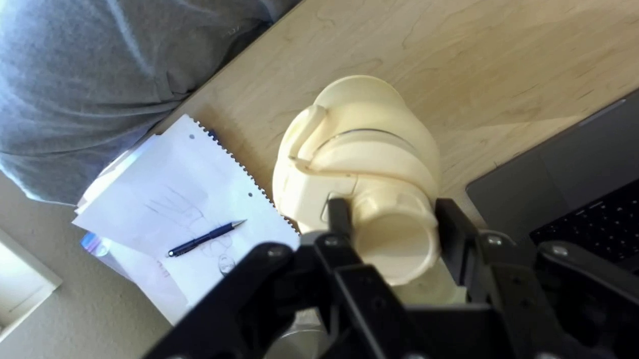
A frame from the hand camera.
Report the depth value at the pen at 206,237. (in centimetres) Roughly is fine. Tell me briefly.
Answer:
Approximately 54 centimeters.
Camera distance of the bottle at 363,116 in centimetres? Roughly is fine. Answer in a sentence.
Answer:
It's about 18 centimeters away.
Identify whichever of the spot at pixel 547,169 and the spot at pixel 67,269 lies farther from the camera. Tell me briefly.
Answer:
the spot at pixel 67,269
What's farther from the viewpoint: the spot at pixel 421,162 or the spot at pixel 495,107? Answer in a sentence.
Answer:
I'd go with the spot at pixel 495,107.
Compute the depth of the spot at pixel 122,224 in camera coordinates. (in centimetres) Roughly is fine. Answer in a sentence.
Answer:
It's about 52 centimeters away.
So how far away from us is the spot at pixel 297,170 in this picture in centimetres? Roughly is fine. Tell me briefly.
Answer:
Approximately 17 centimeters.
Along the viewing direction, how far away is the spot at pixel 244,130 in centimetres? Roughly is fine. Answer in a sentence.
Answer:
It's 50 centimeters away.
